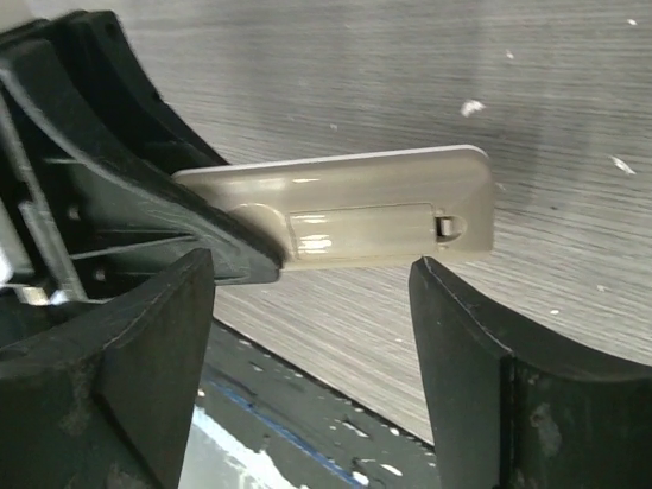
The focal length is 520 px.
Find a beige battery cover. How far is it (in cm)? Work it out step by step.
Pixel: (372, 209)
Edge pixels: (237, 217), (493, 201)
Size in pixels = √((493 - 237)² + (217 - 201)²) = 256 px
True size ≈ 9.7 cm
Distance = focal length · true size / size in pixels = 520 · 9.7 / 256 = 19.7 cm
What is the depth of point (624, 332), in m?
0.206
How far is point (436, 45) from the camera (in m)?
0.233
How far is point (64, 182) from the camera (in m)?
0.187
